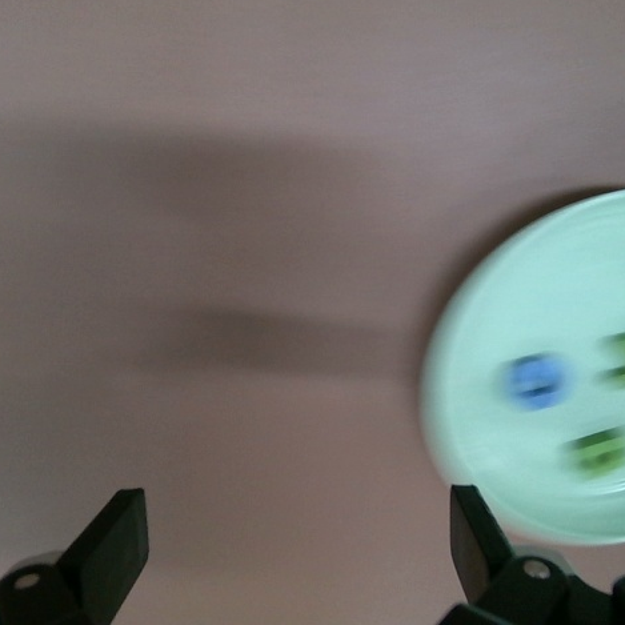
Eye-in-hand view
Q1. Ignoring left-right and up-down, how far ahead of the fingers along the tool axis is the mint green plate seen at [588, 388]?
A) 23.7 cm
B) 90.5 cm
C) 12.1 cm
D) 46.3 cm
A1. C) 12.1 cm

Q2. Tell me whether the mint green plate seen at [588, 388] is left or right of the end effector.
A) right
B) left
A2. A) right

